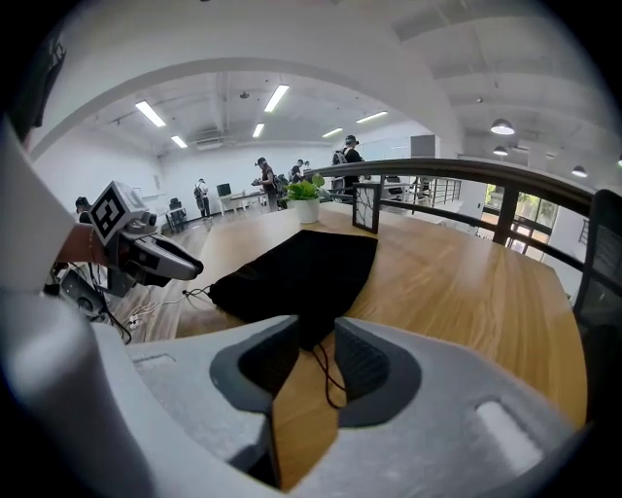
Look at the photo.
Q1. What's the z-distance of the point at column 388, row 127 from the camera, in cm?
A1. 384.2 centimeters

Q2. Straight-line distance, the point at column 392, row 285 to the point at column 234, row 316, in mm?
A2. 258 millimeters

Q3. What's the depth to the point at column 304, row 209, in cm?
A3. 55.7 centimeters

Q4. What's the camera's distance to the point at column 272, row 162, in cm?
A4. 497.2 centimeters

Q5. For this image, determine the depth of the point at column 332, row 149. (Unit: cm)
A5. 556.0 centimeters

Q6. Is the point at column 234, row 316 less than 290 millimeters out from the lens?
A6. Yes

